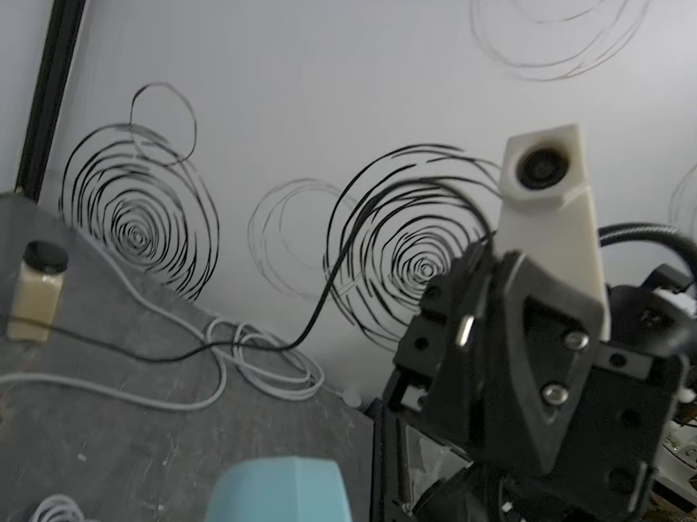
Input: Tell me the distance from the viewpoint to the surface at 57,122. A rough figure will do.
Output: 67 centimetres
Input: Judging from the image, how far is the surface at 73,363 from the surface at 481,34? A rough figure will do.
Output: 64 centimetres
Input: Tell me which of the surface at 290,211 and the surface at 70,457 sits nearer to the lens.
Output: the surface at 70,457
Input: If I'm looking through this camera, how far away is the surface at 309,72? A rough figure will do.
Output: 63 centimetres
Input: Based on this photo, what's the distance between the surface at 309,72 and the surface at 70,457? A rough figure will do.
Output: 55 centimetres
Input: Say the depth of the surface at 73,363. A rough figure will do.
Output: 43 centimetres
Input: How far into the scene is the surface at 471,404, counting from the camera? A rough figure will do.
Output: 16 centimetres
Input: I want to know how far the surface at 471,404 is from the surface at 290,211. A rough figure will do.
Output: 55 centimetres
